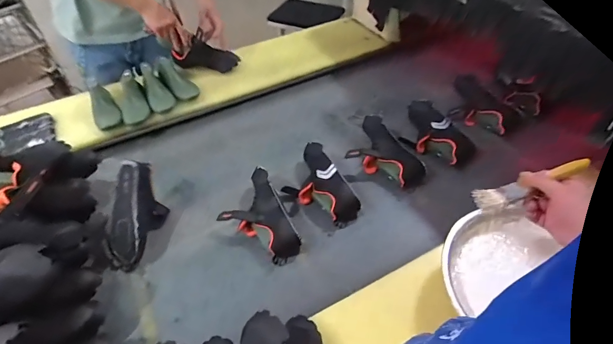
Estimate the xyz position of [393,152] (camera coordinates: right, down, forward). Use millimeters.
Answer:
(227, -51, 984)

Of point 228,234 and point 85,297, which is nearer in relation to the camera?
point 85,297

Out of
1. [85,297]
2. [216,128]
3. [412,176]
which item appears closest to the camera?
[85,297]

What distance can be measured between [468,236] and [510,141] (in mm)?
421

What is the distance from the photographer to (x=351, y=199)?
3.039 feet

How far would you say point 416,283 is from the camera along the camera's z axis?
763 mm

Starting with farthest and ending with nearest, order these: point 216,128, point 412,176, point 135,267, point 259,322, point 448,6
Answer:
point 216,128 > point 448,6 > point 412,176 > point 135,267 > point 259,322

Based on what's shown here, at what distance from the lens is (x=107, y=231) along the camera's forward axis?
90.7 cm

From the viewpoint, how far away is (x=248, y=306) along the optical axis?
0.801 meters

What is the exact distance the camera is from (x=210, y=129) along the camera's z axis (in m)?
1.182

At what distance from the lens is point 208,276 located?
81.6 centimetres

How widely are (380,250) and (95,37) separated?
1222 millimetres

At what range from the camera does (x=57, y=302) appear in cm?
69.7

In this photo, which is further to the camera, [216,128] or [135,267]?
[216,128]

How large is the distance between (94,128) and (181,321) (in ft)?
2.241

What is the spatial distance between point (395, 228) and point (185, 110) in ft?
2.467

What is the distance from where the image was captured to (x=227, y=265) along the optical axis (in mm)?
835

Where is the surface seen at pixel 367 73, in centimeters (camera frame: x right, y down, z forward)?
(22.5, -36.2, 138.4)

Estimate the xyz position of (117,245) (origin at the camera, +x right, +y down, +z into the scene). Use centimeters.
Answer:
(-43.8, 17.1, 87.5)

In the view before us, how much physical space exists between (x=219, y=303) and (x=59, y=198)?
1.399 ft

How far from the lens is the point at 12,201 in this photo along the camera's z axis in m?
0.757

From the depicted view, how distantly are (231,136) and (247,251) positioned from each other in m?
0.428

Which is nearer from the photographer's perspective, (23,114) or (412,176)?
(412,176)
